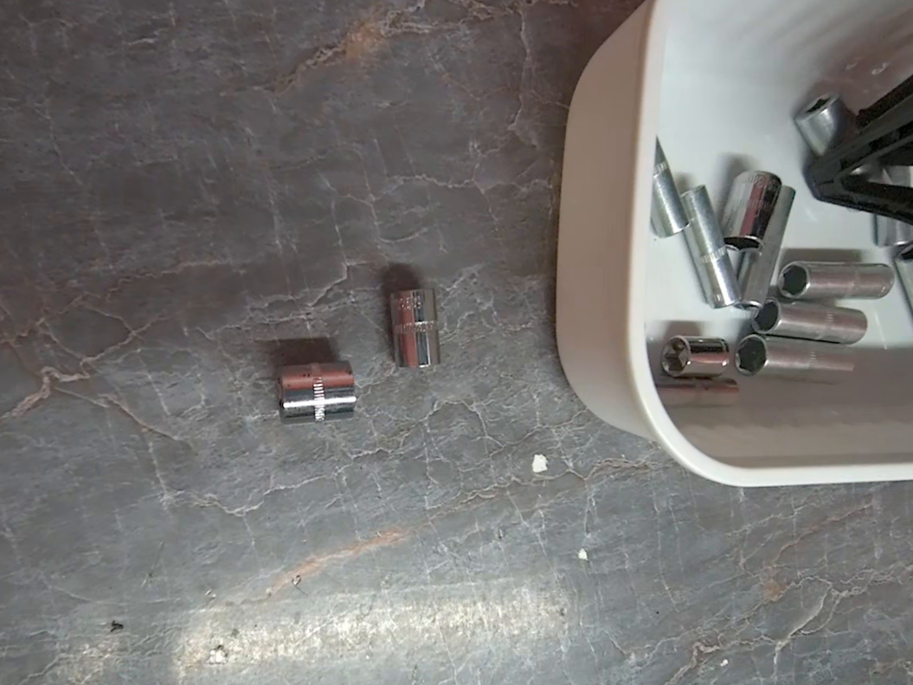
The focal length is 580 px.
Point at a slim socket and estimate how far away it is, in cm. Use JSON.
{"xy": [713, 265], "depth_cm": 24.1}
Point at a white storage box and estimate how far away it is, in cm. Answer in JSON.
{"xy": [806, 2], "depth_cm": 21.1}
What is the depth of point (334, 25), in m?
0.202
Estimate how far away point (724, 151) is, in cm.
24.3
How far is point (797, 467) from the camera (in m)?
0.192
